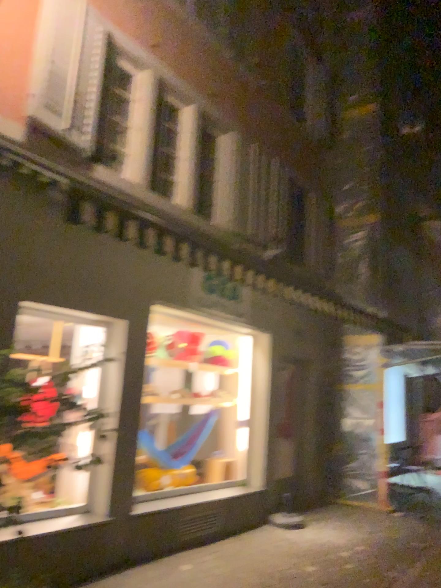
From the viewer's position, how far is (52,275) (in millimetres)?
4172

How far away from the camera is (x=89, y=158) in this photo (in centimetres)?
437

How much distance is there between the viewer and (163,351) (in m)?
4.84

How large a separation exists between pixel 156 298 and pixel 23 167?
1.67 metres

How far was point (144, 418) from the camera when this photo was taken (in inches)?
183

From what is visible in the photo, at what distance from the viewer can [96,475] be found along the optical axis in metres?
4.22

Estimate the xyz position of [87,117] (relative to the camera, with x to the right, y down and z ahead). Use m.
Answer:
(-1.13, -1.45, 4.20)

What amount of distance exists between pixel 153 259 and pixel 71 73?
1745 millimetres

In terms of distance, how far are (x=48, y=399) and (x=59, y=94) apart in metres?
2.72

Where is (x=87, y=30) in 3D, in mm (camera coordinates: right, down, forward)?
(-1099, -2142, 4102)

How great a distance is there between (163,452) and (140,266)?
1812 mm

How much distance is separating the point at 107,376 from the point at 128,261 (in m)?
1.07

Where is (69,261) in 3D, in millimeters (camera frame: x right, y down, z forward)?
(-1298, -222, 4254)

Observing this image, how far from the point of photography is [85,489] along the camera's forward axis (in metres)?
4.23

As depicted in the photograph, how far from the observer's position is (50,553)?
3814 mm

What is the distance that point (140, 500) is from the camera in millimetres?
4473

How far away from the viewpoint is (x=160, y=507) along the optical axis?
4.57 meters
